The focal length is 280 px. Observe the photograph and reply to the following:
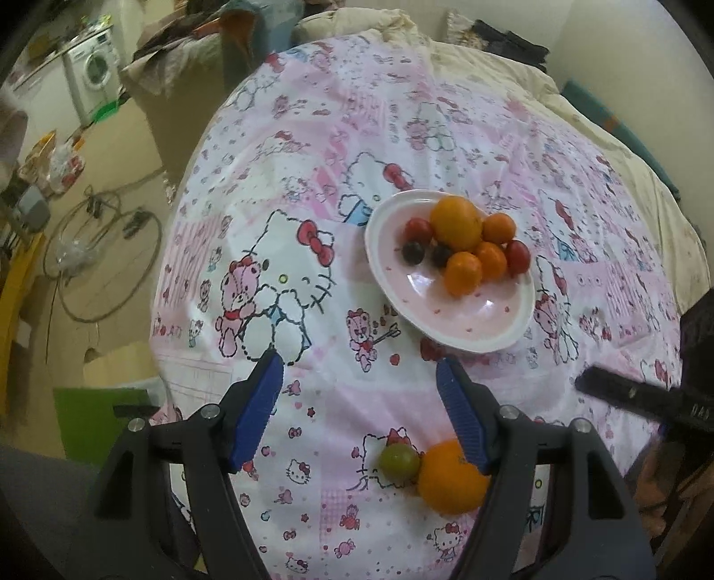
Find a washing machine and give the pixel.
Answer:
[92, 71]

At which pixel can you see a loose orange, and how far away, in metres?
(450, 480), 0.142 metres

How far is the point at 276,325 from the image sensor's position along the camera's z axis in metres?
0.199

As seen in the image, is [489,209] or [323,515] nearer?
[323,515]

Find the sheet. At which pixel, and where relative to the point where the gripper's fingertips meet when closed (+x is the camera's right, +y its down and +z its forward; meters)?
[312,179], offset (-0.049, -0.151, 0.148)

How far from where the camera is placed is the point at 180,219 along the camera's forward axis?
0.872ft

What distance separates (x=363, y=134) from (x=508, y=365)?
0.349 meters

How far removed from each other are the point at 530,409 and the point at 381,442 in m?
0.159

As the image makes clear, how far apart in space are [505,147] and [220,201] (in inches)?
19.25

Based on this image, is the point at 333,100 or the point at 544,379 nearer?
the point at 544,379

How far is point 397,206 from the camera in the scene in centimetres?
28.8

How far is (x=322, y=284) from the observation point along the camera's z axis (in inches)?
8.91

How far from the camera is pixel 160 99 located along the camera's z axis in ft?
1.442

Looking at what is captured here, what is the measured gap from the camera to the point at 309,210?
25.6 cm

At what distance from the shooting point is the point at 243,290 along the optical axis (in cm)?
20.7

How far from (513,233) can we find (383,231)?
15.0 centimetres

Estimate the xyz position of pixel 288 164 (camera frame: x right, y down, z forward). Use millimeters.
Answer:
(-77, -134, 275)

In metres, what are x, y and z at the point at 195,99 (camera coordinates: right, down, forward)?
(-0.404, -0.464, 0.473)

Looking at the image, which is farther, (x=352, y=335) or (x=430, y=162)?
(x=430, y=162)

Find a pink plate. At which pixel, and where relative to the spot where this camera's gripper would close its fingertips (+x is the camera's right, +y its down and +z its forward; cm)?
(474, 307), offset (12.0, -1.3, 13.6)

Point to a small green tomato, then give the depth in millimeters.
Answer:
(399, 461), 163 millimeters

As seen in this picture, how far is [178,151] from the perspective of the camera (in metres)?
0.637
